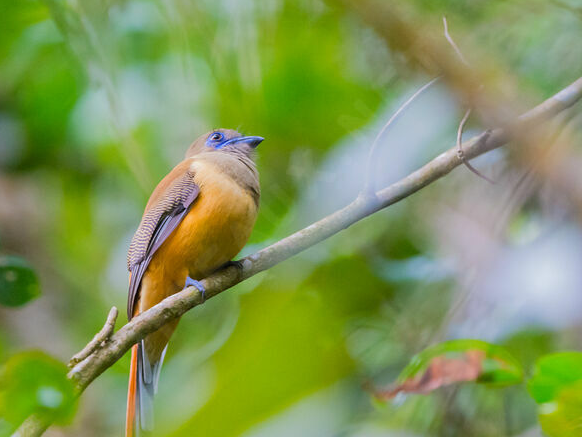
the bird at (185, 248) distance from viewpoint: 0.893 m.
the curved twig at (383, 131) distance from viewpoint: 0.726 m.
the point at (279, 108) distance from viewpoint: 0.763 m.
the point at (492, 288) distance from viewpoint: 0.835 m.
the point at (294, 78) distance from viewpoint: 0.755 m.
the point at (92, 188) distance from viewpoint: 1.165 m.
